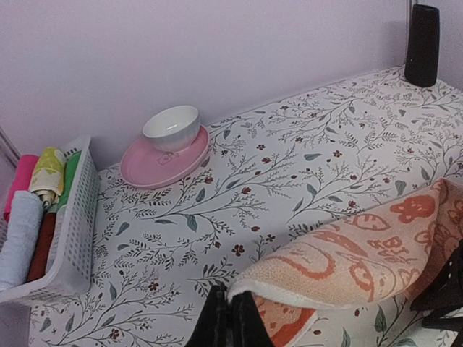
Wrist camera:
Question: Would a 64 mm slot accommodate the small white bowl at pixel column 169, row 136 widthwise? Format: JSON
Answer: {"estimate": false}

Question: Next: the bare floral sheet at pixel column 302, row 162 or the round pink plate at pixel column 148, row 168, which is closer to the camera? Format: JSON
Answer: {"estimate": "bare floral sheet"}

Question: distance camera the white basket at pixel column 68, row 277
(in millimetres) Format: JSON
Answer: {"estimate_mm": 258}

